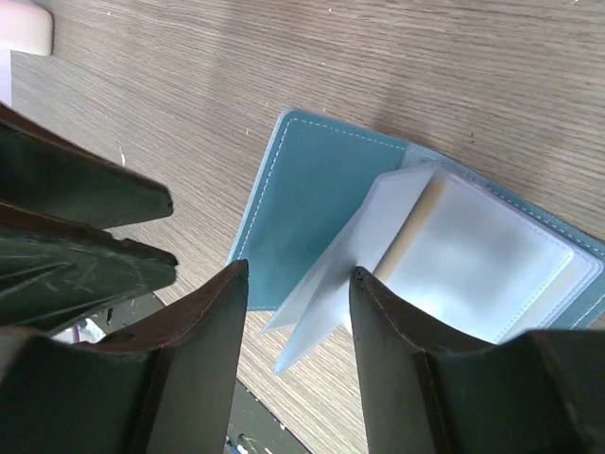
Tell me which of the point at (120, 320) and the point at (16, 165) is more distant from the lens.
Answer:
point at (120, 320)
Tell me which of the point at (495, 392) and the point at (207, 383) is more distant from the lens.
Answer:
point at (207, 383)
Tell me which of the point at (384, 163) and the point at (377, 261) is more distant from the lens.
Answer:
point at (377, 261)
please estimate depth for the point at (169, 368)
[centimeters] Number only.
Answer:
6.3
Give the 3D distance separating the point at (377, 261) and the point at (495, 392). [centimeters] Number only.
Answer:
13.9
